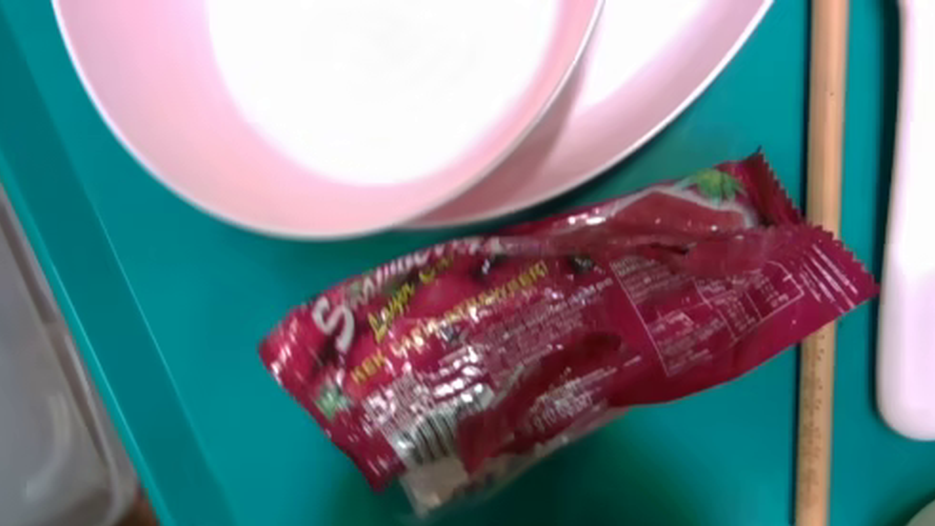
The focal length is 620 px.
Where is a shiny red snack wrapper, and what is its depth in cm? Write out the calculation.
Pixel: (473, 353)
Opposite edges: (323, 425), (798, 215)
Size in the image = sqrt((798 - 323)^2 + (425 - 215)^2) = 519 px
Physical size: about 12.4 cm
Depth = focal length * physical size / size in the image = 620 * 12.4 / 519 = 14.8 cm
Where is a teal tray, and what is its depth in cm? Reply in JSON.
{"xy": [176, 286], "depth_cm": 19.5}
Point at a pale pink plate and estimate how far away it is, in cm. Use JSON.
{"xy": [155, 50], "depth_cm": 14.9}
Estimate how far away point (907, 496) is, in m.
0.160
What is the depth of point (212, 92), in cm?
16.3
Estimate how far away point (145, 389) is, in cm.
19.7
